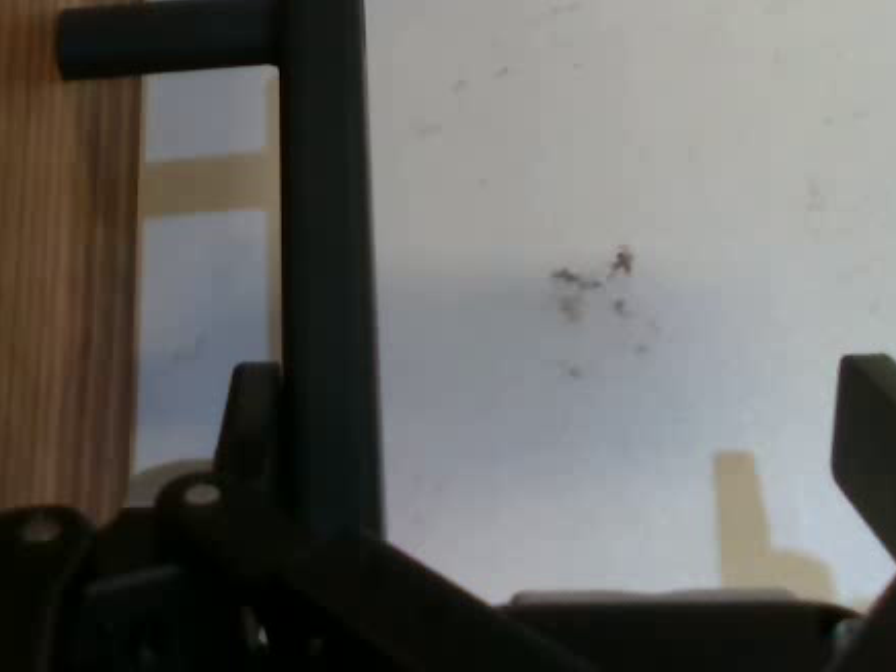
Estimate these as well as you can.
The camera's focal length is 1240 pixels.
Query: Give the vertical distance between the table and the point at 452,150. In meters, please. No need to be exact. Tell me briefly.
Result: Its height is 0.00m.
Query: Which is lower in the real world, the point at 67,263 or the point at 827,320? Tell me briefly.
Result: It's the point at 827,320.
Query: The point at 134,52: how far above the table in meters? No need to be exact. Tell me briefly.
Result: Its height is 0.06m.
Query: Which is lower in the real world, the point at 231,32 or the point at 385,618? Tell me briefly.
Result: The point at 231,32 is lower.
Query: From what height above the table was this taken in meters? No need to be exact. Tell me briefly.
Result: The camera is at 0.26m.
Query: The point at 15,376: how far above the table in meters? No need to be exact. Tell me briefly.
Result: Its height is 0.07m.
